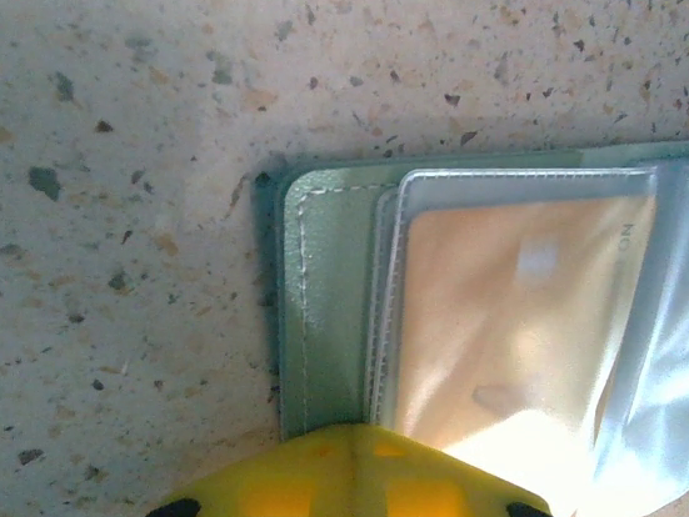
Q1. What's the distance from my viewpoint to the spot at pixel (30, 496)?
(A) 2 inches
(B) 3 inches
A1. (B)

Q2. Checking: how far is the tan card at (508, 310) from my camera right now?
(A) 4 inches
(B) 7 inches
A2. (A)

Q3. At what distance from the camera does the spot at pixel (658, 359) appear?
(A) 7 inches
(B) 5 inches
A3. (B)

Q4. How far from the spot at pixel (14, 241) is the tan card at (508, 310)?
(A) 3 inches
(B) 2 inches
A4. (A)

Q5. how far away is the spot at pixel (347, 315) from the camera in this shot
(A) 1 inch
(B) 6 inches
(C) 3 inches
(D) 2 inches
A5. (C)

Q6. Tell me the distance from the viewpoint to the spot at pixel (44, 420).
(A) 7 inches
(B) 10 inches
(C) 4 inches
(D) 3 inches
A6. (D)

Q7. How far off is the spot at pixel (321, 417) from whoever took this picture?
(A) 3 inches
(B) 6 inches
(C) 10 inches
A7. (A)

